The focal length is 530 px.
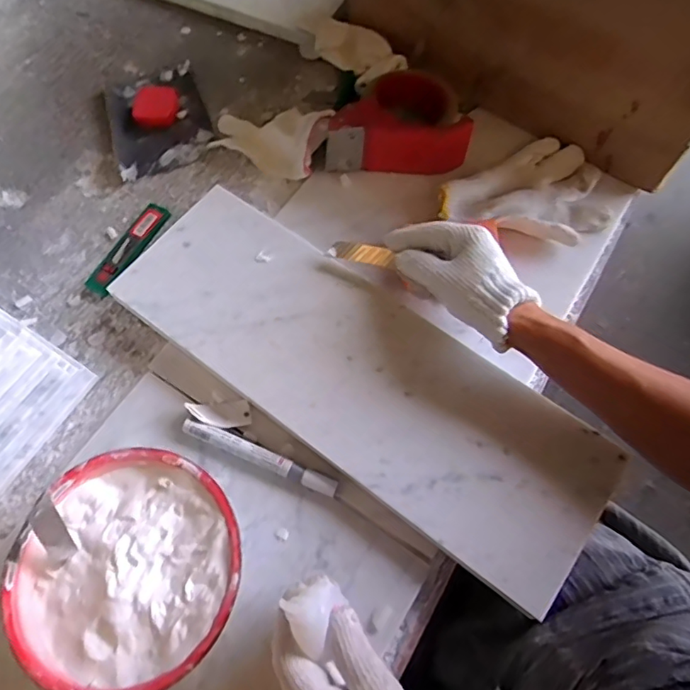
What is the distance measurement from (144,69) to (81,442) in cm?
47.8

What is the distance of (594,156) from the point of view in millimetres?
574

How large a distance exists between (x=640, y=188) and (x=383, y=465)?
415mm

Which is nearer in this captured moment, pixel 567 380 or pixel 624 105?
pixel 567 380

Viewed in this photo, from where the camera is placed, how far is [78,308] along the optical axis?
53.6 centimetres

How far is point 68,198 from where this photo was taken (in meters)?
0.59

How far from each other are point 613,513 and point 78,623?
1.759 feet

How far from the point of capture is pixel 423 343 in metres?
0.46

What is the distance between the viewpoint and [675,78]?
456 millimetres

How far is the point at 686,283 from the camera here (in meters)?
1.33

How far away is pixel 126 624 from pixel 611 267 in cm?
135.4

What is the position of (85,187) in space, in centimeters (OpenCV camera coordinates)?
(-29.4, -17.9, 59.8)

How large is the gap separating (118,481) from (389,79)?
46.4 cm

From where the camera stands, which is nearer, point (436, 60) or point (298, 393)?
point (298, 393)

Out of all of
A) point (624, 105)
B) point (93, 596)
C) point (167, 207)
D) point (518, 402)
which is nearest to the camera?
point (93, 596)

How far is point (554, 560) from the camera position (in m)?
0.39

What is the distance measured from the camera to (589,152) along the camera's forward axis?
1.878ft

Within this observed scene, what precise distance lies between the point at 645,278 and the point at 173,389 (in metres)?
1.28

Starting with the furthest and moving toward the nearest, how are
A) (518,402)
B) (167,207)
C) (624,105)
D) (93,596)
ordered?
(167,207)
(624,105)
(518,402)
(93,596)

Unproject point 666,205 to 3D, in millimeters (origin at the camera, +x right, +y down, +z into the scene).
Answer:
(881, -382, 1445)

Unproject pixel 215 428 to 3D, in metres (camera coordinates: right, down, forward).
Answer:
(-0.112, 0.072, 0.455)

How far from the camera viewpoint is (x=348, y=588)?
419mm

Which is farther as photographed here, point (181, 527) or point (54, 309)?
point (54, 309)
